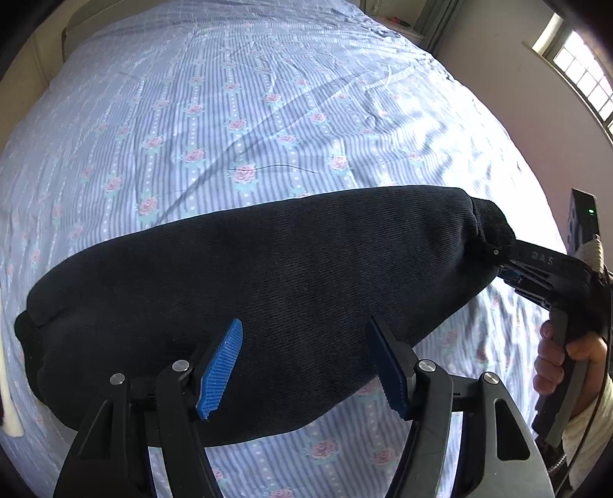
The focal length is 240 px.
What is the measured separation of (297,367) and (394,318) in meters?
0.075

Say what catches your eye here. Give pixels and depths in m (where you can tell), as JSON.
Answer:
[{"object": "black pants", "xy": [268, 284], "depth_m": 0.141}, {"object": "floral striped bedsheet", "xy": [249, 115], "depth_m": 0.244}, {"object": "window", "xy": [582, 73]}]

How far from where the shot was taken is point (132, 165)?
202mm

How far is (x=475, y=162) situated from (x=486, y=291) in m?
0.225

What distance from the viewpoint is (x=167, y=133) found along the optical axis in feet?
0.723

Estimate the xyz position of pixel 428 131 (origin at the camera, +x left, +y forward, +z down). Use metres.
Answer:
(-0.199, 0.290, -0.203)

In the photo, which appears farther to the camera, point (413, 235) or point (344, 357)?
point (413, 235)

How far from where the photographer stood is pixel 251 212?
153 millimetres

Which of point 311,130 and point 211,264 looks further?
point 311,130

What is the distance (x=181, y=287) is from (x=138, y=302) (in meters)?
0.035

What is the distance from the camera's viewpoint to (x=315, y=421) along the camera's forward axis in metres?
0.158

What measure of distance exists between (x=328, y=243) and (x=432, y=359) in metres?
0.156

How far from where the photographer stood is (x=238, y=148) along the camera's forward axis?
22.4 cm

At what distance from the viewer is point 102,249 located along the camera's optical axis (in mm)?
127

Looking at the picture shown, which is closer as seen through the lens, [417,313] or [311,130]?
[417,313]

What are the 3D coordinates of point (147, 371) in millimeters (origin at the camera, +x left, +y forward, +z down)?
(100, 113, 72)

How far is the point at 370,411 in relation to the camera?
0.533 ft

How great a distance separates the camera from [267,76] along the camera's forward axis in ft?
0.915
